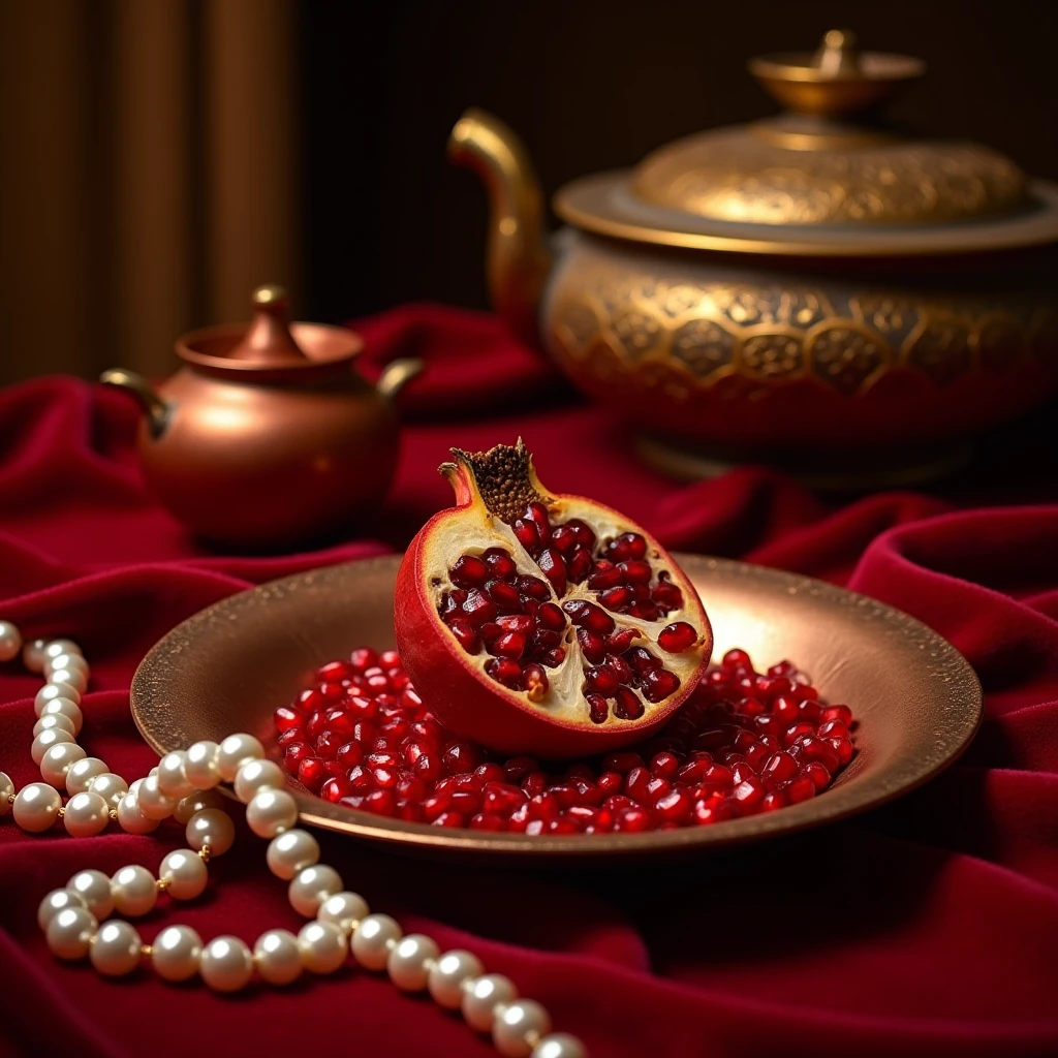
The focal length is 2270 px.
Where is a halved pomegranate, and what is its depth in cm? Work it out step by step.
Pixel: (543, 617)
Endpoints: (424, 528), (674, 709)
Size in the image = sqrt((674 - 424)^2 + (709 - 528)^2) = 309 px
Physical size: about 8.6 cm
Depth = focal length * physical size / size in the image = 2270 * 8.6 / 309 = 63.2 cm
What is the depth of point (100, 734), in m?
0.690
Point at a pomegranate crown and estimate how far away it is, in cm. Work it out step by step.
Pixel: (496, 479)
Endpoints: (441, 465), (550, 497)
Size in the image = sqrt((550 - 441)^2 + (497 - 465)^2) = 114 px
Physical size: about 3.3 cm
Depth = focal length * physical size / size in the image = 2270 * 3.3 / 114 = 65.7 cm
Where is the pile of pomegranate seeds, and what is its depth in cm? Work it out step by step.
Pixel: (592, 796)
Endpoints: (283, 753), (850, 757)
Size in the image = sqrt((850 - 283)^2 + (757 - 753)^2) = 567 px
Physical size: about 15.7 cm
Depth = focal length * physical size / size in the image = 2270 * 15.7 / 567 = 62.9 cm
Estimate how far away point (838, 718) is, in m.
0.652
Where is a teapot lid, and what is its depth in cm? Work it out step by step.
Pixel: (270, 343)
Endpoints: (177, 345), (361, 343)
Size in the image = sqrt((361 - 177)^2 + (345 - 343)^2) = 184 px
Physical size: about 6.8 cm
Depth = focal length * physical size / size in the image = 2270 * 6.8 / 184 = 83.9 cm
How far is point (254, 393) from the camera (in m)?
0.831
